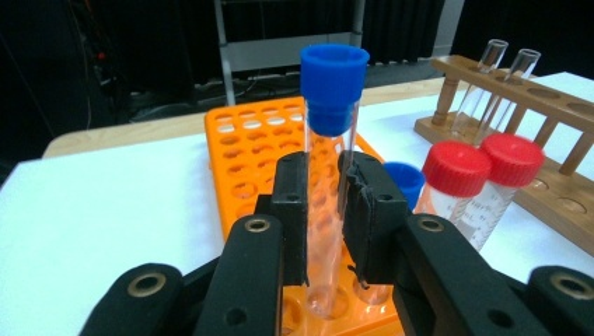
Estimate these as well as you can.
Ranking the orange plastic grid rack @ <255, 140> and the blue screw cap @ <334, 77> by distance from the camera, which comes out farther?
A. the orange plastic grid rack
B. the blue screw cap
A
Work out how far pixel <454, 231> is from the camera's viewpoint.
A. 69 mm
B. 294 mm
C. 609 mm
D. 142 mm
A
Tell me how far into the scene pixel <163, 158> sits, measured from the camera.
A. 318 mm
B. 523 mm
A
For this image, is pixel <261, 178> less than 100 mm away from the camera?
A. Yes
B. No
B
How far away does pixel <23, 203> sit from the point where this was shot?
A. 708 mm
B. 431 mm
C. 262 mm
C
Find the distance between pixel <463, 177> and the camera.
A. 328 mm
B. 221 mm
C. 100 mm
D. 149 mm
C
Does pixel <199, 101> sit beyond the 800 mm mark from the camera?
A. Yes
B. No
A
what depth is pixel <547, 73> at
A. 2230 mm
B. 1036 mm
B
